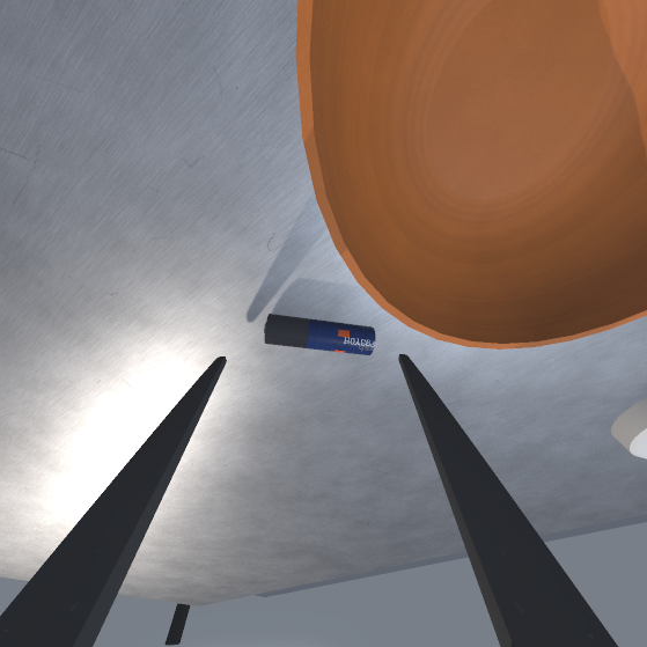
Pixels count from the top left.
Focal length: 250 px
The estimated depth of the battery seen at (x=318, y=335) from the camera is 144 mm.
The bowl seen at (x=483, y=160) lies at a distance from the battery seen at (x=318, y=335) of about 112 mm.
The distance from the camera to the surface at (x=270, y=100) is 98 mm.
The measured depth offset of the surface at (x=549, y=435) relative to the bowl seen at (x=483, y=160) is 133 mm.
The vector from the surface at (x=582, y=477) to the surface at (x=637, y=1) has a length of 414 mm.
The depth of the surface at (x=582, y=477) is 295 mm.
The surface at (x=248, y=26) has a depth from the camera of 87 mm.
